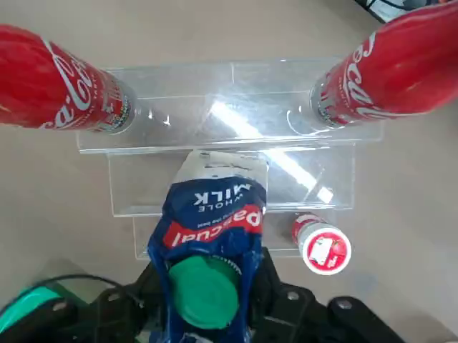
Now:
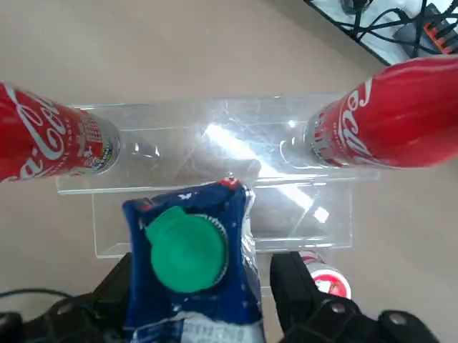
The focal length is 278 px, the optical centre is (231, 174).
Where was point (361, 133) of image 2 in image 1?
[363, 83]
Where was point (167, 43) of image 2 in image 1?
[176, 12]
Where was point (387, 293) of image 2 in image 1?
[385, 257]
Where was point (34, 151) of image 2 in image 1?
[68, 99]
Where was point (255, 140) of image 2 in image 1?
[263, 102]
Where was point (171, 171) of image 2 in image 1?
[184, 132]
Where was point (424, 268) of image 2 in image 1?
[421, 234]
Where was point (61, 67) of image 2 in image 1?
[72, 36]
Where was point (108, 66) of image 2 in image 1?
[118, 35]
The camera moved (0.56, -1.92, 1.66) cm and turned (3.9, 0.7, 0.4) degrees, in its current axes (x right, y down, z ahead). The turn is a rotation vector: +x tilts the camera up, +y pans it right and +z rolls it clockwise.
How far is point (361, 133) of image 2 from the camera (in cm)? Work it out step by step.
Same point in image 1: (363, 83)
Lens distortion: small
Corrected for the turn = (363, 83) rotated by (-3.9, -0.7, -0.4) degrees = (356, 103)
Shift in y = 103 - 133 = -30 px
Pixels from centre = 103 - 174 = -71 px
Depth = (focal length * move down - pixels from centre * move ahead) / shift = (278 * (-1.92) - (-71) * 1.66) / (-30) = (-533.76 - (-117.86)) / (-30) = -415.9 / (-30) = 13.9 cm
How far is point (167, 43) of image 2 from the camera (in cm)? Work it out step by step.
Same point in image 1: (176, 12)
Lens distortion: small
Corrected for the turn = (176, 12) rotated by (-3.9, -0.7, -0.4) degrees = (173, 36)
Shift in y = 36 - 43 = -7 px, too small to triangulate
Depth ~ 38.2 cm
